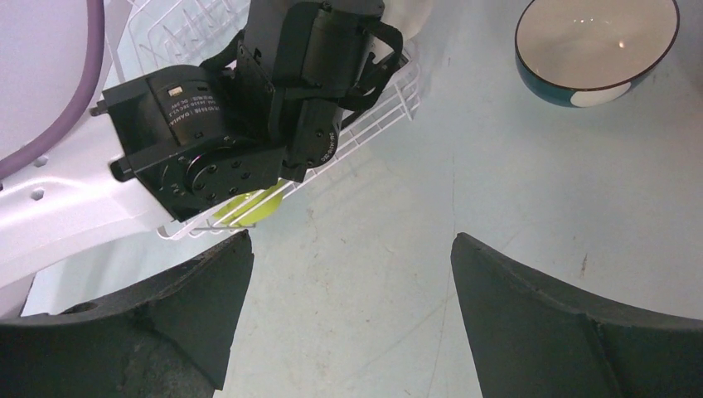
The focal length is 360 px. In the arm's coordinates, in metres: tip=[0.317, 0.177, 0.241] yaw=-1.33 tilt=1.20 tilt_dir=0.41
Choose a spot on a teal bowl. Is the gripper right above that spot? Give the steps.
Teal bowl: at (592, 43)
Spot straight below the gripper: (444, 274)
Offset right in the image: about 0.154 m
Offset up in the image: about 0.207 m
Image right, in the arm's axes = (cos(yaw), sin(yaw)) = (cos(-1.33), sin(-1.33)) = (0.238, -0.971)
Image up, in the arm's axes = (-sin(yaw), cos(yaw)) = (0.971, 0.238)
Move = offset right * image right + offset up * image up = 0.154 * (0.238, -0.971) + 0.207 * (0.971, 0.238) = (0.238, -0.100) m
New position = tip + move = (0.317, 0.177) + (0.238, -0.100) = (0.555, 0.077) m
Length of the move = sqrt(0.238^2 + (-0.100)^2) = 0.258 m
Lined up (within 0.02 m)? 0.258 >= 0.02, so no
